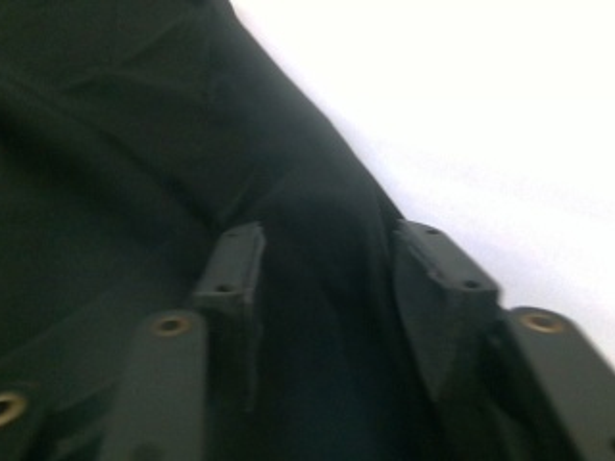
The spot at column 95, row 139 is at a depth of 18.6 cm.
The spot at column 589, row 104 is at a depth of 16.6 cm.
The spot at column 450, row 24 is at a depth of 19.2 cm.
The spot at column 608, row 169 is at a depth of 15.2 cm.
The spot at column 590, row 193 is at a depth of 14.8 cm.
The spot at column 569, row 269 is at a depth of 13.5 cm.
